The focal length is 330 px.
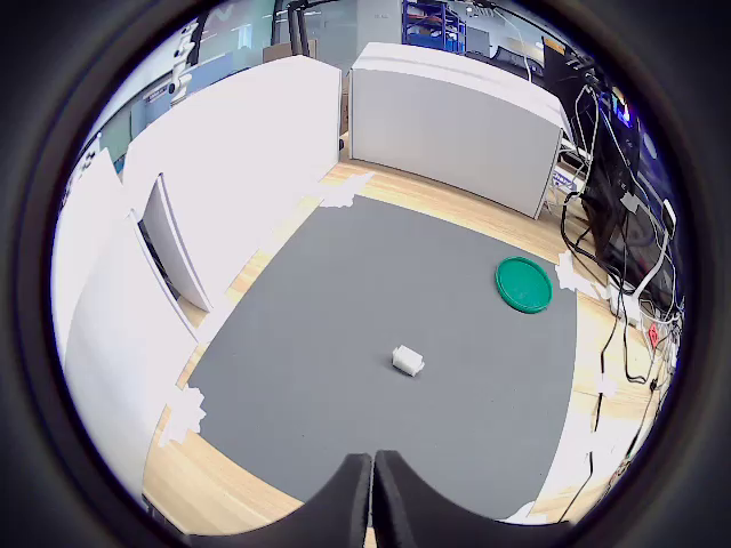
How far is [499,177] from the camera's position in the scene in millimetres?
435

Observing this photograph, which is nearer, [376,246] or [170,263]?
[170,263]

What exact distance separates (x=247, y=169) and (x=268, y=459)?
30.0 cm

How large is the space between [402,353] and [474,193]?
320mm

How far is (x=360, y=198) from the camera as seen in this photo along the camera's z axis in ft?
1.519

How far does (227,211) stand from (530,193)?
424 millimetres

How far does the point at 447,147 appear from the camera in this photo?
1.447ft

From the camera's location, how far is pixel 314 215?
1.431ft

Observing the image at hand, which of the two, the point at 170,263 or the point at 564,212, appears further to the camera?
the point at 564,212

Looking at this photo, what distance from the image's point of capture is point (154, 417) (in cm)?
22.4

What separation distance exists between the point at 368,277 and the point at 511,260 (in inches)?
7.38

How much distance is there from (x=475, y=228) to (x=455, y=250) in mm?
60

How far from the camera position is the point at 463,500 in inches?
7.97

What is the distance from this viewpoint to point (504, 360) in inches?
11.79

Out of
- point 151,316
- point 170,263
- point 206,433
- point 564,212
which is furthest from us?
point 564,212

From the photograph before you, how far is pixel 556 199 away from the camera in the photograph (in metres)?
0.502

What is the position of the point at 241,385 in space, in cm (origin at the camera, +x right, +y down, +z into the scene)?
(-12.4, 10.0, 27.8)

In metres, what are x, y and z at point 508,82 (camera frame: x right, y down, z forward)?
(0.209, -0.301, 0.322)

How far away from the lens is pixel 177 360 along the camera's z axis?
0.268 m

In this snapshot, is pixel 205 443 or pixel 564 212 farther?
pixel 564 212

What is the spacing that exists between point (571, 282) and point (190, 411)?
509mm

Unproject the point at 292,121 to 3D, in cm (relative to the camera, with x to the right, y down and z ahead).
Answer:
(-9.9, -21.2, 35.9)

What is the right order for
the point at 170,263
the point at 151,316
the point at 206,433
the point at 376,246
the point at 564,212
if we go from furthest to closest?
the point at 564,212 > the point at 376,246 > the point at 170,263 > the point at 206,433 > the point at 151,316
